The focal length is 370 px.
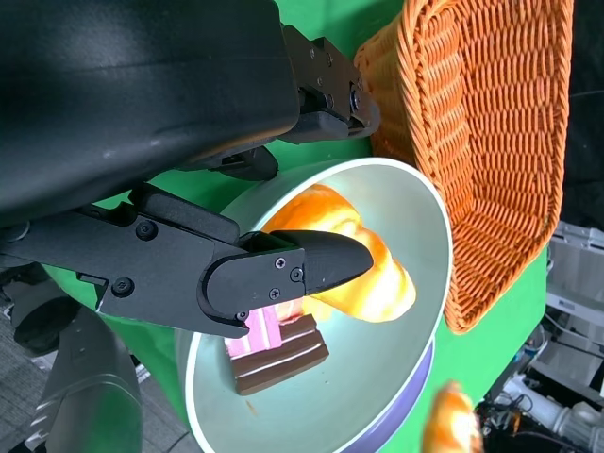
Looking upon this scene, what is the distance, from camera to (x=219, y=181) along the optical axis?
256 millimetres

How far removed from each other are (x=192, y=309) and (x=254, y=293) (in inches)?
0.70

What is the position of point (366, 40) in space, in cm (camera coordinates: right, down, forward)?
(4.6, -14.8, 28.8)

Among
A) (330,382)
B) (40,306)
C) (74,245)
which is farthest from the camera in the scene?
(40,306)

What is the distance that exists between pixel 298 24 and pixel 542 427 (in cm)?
285.4

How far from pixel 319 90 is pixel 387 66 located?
0.152 m

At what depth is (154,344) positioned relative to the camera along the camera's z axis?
0.267m

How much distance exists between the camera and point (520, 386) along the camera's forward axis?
2.394m

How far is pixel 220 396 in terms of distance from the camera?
238 mm

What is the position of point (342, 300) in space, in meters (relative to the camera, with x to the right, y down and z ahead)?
(0.019, 0.042, 0.212)

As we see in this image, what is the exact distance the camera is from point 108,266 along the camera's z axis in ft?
0.267

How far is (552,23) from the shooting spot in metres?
0.296

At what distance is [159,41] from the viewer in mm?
63

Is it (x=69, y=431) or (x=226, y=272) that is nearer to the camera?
(x=226, y=272)

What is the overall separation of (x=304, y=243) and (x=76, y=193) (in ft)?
0.222

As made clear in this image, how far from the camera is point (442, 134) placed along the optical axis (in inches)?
13.91

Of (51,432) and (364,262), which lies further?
(51,432)

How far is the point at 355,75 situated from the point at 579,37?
820 mm

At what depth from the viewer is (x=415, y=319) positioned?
1.017ft

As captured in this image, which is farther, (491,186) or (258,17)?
(491,186)

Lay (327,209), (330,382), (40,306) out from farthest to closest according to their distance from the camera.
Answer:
(40,306) → (330,382) → (327,209)

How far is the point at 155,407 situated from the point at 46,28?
1.024 meters

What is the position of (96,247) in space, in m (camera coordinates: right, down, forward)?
(-0.046, 0.004, 0.080)
